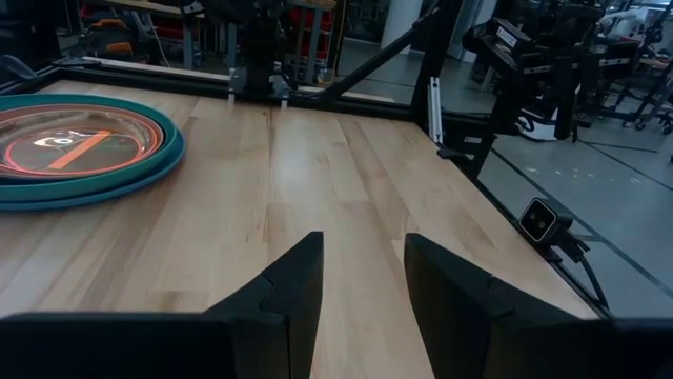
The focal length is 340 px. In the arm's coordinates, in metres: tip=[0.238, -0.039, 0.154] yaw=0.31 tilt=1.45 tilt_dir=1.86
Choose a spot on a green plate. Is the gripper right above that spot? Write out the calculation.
Green plate: at (22, 190)
Where the gripper would land: below the image
Gap right in the image ≈ -0.276 m
Gap up in the image ≈ 0.178 m
Image right, in the arm's axes = (cos(yaw), sin(yaw)) = (cos(0.31), sin(0.31)) = (0.952, 0.305)
Image up, in the arm's axes = (-sin(yaw), cos(yaw)) = (-0.305, 0.952)
Move = gap right · image right + gap up · image up = -0.276 · (0.952, 0.305) + 0.178 · (-0.305, 0.952) = (-0.317, 0.085) m
New position = tip + move = (0.238, -0.039) + (-0.317, 0.085) = (-0.079, 0.046) m
Length of the move = √((-0.317)² + 0.085²) = 0.328 m
Lined up (within 0.02 m)? 0.328 ≥ 0.02, so no
